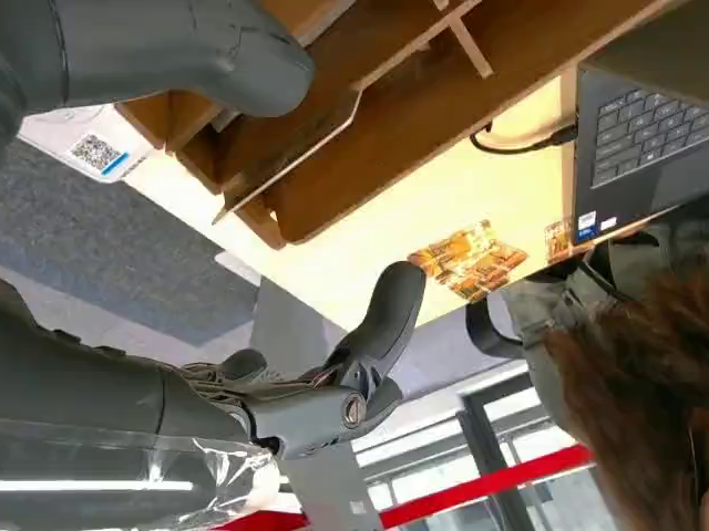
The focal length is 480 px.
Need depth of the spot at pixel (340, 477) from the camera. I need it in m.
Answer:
Depth: 1.19 m.
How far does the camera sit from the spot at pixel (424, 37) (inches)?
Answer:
Somewhere near 6 in.
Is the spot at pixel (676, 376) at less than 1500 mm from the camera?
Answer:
Yes
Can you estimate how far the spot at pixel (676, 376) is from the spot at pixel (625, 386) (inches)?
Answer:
Around 2 in.
